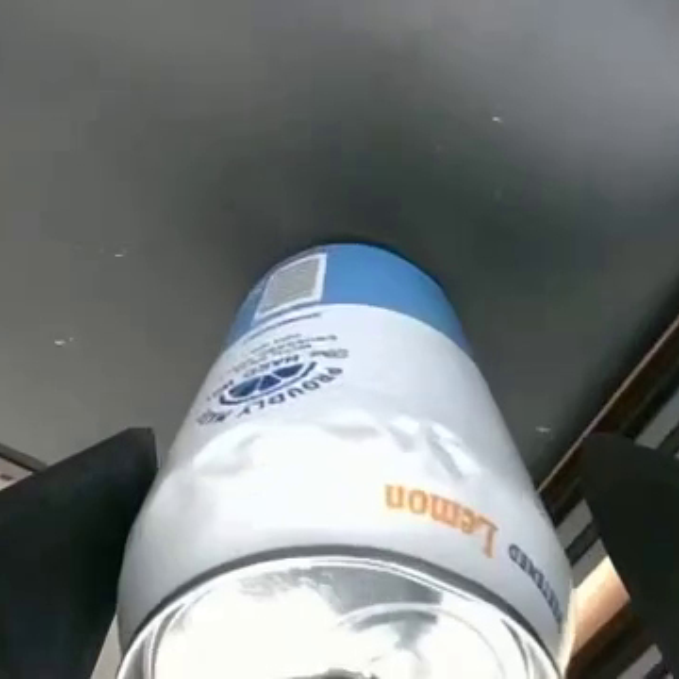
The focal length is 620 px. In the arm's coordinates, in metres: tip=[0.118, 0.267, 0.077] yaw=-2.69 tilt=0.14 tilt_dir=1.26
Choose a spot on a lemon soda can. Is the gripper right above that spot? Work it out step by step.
Lemon soda can: at (340, 493)
Spot straight below the gripper: (372, 446)
Error right in the picture ~ -0.005 m
Error up in the picture ~ 0.016 m (measured parallel to the ground, though from here the point appears below the landing spot)
Picture right, in the arm's axes = (cos(yaw), sin(yaw)) = (cos(-2.69), sin(-2.69)) = (-0.900, -0.436)
Picture up, in the arm's axes = (-sin(yaw), cos(yaw)) = (0.436, -0.900)
Move = error right * picture right + error up * picture up = -0.005 * (-0.900, -0.436) + 0.016 * (0.436, -0.900) = (0.011, -0.012) m
New position = tip + move = (0.118, 0.267) + (0.011, -0.012) = (0.129, 0.255) m
Distance to move = sqrt(0.011**2 + (-0.012)**2) = 0.016 m
Lined up (within 0.02 m)? 0.016 < 0.02, so yes
